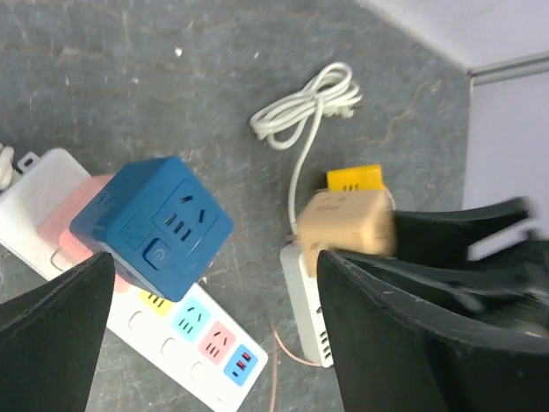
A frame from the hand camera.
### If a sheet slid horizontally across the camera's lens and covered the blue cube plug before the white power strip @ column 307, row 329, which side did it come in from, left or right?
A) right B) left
B

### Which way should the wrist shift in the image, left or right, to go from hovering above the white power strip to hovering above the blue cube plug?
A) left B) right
A

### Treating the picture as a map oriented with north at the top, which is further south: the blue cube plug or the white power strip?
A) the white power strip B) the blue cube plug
A

